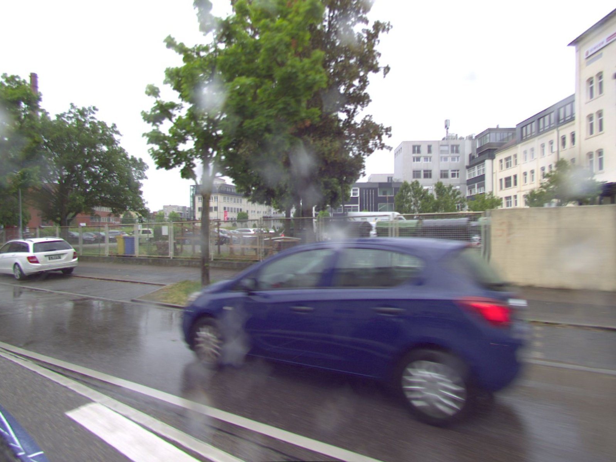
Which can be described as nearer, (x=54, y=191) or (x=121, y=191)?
(x=54, y=191)

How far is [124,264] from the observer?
728 inches

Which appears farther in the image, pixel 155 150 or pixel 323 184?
pixel 323 184

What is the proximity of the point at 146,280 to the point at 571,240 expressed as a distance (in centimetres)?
1206

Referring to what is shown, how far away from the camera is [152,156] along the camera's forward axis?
9.77 metres

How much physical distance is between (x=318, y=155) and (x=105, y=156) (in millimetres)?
20312

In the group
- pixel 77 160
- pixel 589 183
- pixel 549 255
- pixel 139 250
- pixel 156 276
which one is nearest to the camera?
pixel 549 255

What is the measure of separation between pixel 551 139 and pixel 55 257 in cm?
6442

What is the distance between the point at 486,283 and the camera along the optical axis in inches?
159

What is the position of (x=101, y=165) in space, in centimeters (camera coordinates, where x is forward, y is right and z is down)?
(2763, -1488, -456)

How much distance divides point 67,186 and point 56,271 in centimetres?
1588

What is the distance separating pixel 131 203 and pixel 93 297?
25.7 metres

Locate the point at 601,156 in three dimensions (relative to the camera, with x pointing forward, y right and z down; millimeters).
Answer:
(38368, 29435, -7287)

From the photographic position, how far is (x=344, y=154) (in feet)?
47.8

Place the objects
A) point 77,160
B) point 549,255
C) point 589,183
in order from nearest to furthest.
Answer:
point 549,255 < point 589,183 < point 77,160

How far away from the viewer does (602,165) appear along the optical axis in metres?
37.7

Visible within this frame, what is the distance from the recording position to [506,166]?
72.3 meters

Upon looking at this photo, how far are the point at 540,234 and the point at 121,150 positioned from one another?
3131 cm

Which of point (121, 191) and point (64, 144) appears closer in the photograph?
point (64, 144)

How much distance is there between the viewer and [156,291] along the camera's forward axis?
1058 cm

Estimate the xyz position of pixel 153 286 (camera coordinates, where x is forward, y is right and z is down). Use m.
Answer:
(11.52, -4.64, 1.61)

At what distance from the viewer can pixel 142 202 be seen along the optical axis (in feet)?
112

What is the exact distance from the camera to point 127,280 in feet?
42.1
